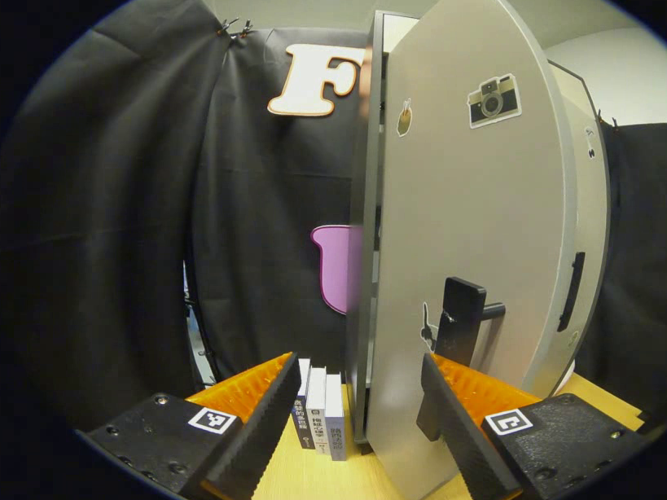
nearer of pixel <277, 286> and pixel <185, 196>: Pixel <185, 196>.
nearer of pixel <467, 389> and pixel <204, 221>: Pixel <467, 389>.
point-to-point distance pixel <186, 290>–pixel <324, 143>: 61 centimeters.
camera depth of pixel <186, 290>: 67 centimeters.
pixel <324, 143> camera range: 64 centimeters.
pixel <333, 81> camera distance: 59 centimeters.
